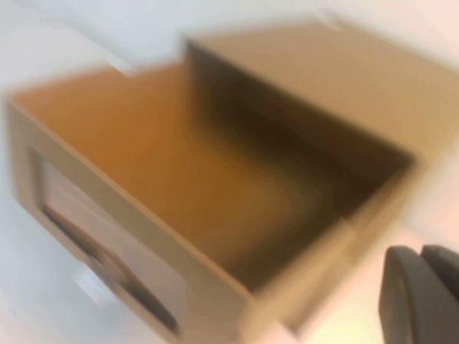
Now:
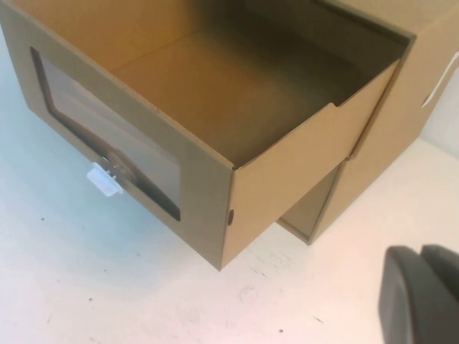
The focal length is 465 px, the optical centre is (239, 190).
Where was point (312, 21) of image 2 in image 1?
[311, 123]
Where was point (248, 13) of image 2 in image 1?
[245, 108]
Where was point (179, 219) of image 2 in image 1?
[180, 337]
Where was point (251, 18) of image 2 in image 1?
[248, 113]
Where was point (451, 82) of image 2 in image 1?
[436, 179]
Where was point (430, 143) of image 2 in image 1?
[414, 235]
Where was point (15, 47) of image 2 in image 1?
[15, 146]
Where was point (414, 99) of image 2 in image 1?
[408, 202]
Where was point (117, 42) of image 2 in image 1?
[118, 136]
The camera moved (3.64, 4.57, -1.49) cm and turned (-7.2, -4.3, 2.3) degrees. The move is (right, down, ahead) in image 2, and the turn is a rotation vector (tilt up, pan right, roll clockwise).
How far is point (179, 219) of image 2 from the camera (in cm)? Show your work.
In image 1: (180, 337)
Lens distortion: small
Corrected for the turn = (180, 337) rotated by (7.2, 4.3, -2.3) degrees = (221, 276)
Shift in y = 276 - 219 = 57 px
Pixels from centre = 276 - 190 = 86 px
Depth = (focal length × move down - pixels from centre × move ahead) / shift = (465 × 4.57 - 86 × (-1.49)) / 57 = (2125.05 - (-128.14)) / 57 = 2253.19 / 57 = 39.5 cm
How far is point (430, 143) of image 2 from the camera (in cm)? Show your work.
In image 1: (414, 235)
Lens distortion: small
Corrected for the turn = (414, 235) rotated by (7.2, 4.3, -2.3) degrees = (455, 169)
Shift in y = 169 - 143 = 26 px
Pixels from centre = 169 - 190 = -21 px
Depth = (focal length × move down - pixels from centre × move ahead) / shift = (465 × 4.57 - (-21) × (-1.49)) / 26 = (2125.05 - 31.29) / 26 = 2093.76 / 26 = 80.5 cm
